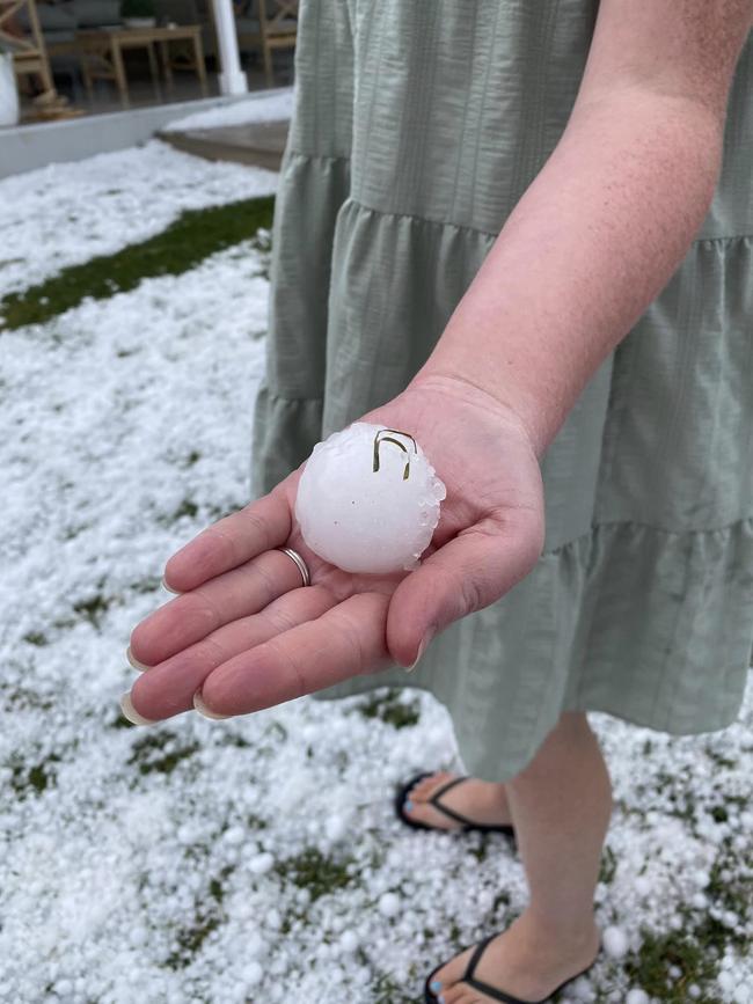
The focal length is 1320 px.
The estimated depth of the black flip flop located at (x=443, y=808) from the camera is 139.1 cm.
